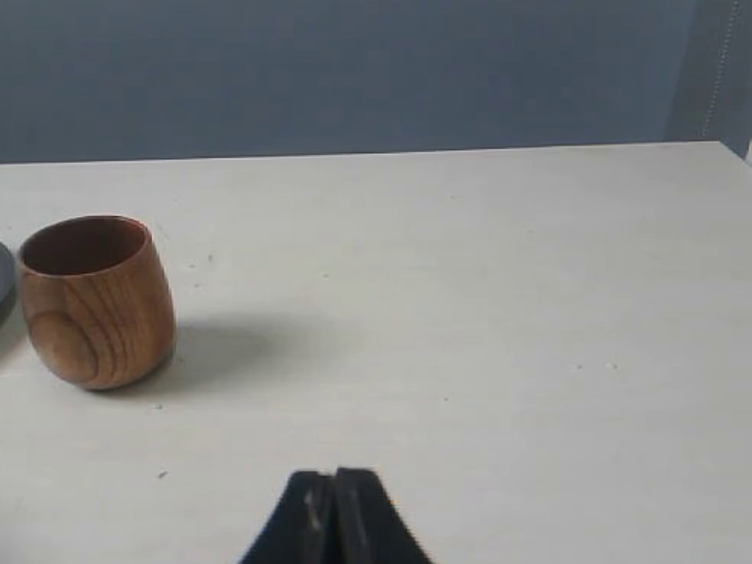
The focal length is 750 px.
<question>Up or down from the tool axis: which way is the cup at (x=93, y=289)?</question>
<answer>For pointing at the cup at (x=93, y=289), the required vertical shift in the gripper frame is down.</answer>
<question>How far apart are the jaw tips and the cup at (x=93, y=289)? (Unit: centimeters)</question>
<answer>Measured at the fingertips, my distance to the cup at (x=93, y=289) is 27.0 centimeters.</answer>
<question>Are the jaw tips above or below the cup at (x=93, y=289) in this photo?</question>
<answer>In the photo, the jaw tips are below the cup at (x=93, y=289).</answer>
